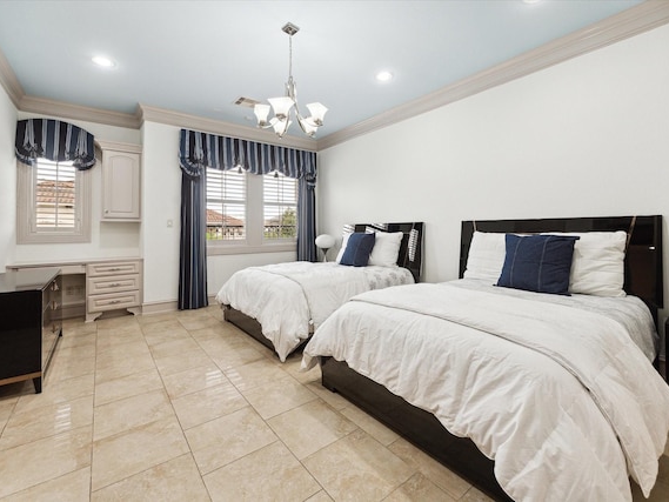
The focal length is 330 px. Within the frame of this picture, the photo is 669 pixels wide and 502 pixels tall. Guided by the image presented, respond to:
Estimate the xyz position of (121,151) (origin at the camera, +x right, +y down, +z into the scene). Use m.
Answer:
(-2.76, -1.30, 4.26)

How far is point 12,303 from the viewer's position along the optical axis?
87.6 inches

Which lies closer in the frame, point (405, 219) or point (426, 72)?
point (426, 72)

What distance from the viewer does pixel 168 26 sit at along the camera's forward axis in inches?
102

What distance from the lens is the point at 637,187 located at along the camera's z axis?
248cm

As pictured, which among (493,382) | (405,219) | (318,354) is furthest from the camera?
(405,219)

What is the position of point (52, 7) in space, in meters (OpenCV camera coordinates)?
(-2.05, -1.77, 2.39)

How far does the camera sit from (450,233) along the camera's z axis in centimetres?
375

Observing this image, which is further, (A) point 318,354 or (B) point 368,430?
(A) point 318,354

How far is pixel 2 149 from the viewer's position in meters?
3.40

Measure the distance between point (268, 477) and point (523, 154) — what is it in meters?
3.31

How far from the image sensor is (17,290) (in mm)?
2238

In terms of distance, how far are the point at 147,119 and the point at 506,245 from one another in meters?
4.50

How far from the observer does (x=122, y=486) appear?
58.0 inches

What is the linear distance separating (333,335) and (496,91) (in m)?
2.97

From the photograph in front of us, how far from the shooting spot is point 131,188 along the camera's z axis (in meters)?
4.34

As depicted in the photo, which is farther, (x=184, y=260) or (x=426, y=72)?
(x=184, y=260)

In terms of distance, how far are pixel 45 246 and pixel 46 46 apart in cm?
239

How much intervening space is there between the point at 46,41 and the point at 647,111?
15.9 ft

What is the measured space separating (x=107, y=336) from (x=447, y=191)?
4.09m

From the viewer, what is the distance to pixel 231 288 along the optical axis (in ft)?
12.3

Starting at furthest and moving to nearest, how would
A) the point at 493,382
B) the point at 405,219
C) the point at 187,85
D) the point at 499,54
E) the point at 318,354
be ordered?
1. the point at 405,219
2. the point at 187,85
3. the point at 499,54
4. the point at 318,354
5. the point at 493,382

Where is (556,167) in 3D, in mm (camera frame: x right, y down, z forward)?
(1980, -743, 2904)
